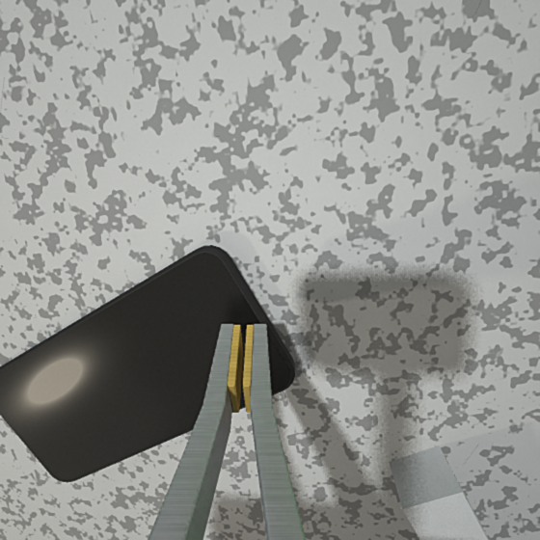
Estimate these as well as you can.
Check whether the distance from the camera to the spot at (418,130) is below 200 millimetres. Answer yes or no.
Yes

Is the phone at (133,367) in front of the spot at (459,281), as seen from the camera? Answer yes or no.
No

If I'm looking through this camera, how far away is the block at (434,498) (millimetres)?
Maybe 130 millimetres.

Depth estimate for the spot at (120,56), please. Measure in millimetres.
122 millimetres, roughly.

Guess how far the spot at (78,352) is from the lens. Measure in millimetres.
It's 151 millimetres away.

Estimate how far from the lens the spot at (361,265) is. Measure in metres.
The camera is 0.132 metres from the spot at (361,265).

